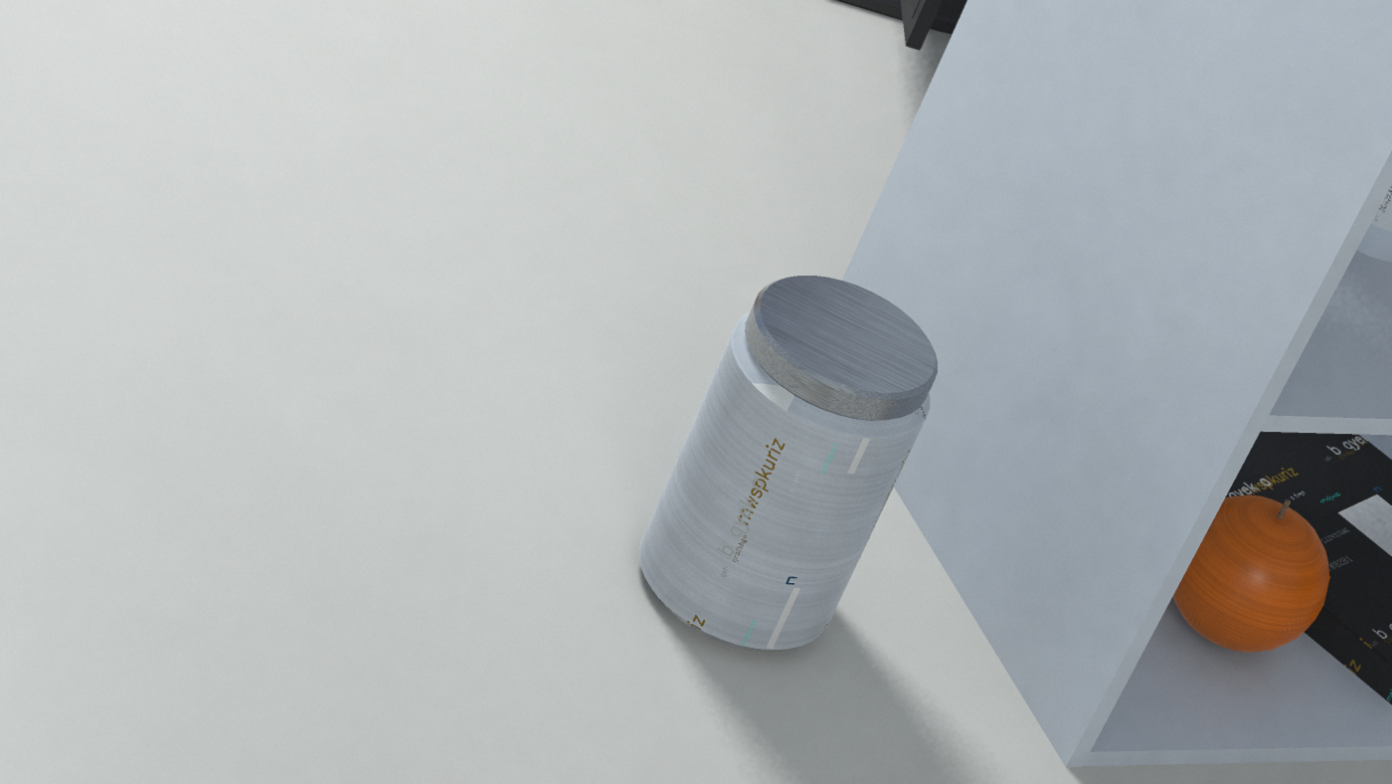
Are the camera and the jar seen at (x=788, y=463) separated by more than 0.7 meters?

Yes

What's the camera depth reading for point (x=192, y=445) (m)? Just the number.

1.78

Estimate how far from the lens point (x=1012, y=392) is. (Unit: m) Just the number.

1.86

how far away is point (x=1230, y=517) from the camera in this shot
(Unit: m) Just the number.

1.88

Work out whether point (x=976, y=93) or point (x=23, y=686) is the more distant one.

point (x=976, y=93)

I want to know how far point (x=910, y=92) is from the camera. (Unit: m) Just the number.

2.24

